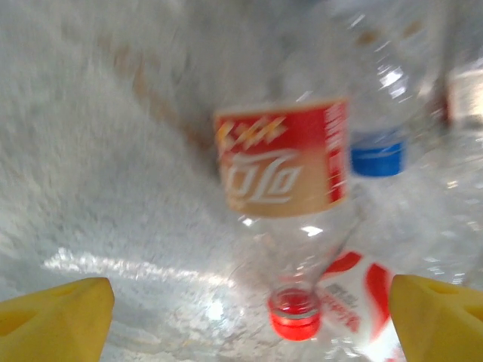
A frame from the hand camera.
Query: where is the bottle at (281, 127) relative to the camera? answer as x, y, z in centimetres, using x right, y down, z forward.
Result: (1.4, -2.1, 11.5)
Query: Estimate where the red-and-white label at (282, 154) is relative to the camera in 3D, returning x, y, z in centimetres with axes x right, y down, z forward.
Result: (1.5, -1.1, 11.8)
